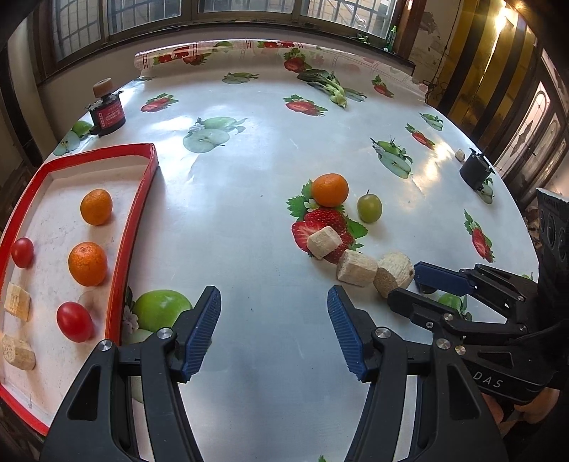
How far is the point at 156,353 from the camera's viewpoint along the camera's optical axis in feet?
0.205

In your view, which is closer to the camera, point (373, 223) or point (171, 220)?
point (171, 220)

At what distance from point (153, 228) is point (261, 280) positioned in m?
0.106

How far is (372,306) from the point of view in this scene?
15.8cm

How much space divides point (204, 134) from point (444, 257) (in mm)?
333

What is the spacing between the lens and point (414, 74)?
2.973 feet

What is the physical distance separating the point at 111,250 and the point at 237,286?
11.9 centimetres

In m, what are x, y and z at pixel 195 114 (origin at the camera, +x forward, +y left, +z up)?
(0.288, 0.120, 0.184)

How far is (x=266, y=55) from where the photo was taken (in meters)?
0.422

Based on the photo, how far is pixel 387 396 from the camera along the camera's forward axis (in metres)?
0.044

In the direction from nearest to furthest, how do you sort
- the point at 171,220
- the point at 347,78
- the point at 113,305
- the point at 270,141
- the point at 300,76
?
the point at 113,305, the point at 171,220, the point at 270,141, the point at 300,76, the point at 347,78

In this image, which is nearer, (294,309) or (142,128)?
(294,309)

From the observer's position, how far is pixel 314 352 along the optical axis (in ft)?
0.446

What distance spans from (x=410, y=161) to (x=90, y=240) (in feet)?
1.411

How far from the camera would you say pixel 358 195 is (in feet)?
0.734

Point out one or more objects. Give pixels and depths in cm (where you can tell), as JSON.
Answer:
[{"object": "green fruit", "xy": [370, 207], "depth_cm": 19.2}, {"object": "red tray", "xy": [137, 213], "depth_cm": 16.1}, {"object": "dark red-labelled jar", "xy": [106, 116], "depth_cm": 23.1}, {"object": "green vegetable", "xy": [330, 87], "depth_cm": 37.1}, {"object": "black cup", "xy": [475, 170]}]

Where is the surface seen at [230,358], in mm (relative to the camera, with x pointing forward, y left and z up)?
(128, 29, -84)

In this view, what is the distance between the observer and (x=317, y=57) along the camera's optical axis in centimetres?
43.7
